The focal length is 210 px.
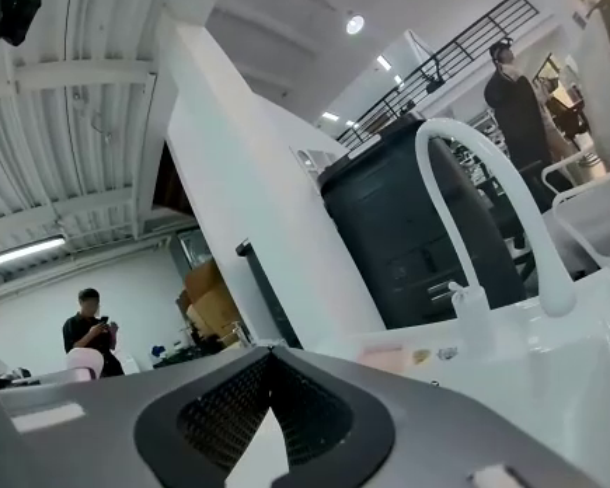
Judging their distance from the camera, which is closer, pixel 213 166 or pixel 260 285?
pixel 213 166

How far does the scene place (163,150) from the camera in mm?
1819

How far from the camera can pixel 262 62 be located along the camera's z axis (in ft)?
13.083

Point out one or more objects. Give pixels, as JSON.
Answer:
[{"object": "arched white tap", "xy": [551, 279]}]

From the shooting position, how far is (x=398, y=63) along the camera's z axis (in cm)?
405.1

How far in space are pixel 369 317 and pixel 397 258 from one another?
23.6 centimetres

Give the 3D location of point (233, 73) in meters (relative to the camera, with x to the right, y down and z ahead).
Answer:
(-0.324, -0.841, 0.826)

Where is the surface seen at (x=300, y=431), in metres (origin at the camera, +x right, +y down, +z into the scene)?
(0.001, 0.082, 0.076)

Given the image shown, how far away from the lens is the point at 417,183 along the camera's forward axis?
68.3 centimetres

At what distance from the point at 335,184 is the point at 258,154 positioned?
1.054 feet

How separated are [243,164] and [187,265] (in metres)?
1.842

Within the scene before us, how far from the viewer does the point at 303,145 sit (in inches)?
99.88

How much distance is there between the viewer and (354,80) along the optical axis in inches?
171.28

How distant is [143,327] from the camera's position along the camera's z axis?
8.363 feet

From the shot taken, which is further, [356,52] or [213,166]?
[356,52]

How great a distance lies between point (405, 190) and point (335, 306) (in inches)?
18.07

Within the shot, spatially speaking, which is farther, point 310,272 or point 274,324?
point 274,324

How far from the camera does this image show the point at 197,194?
1.471 meters
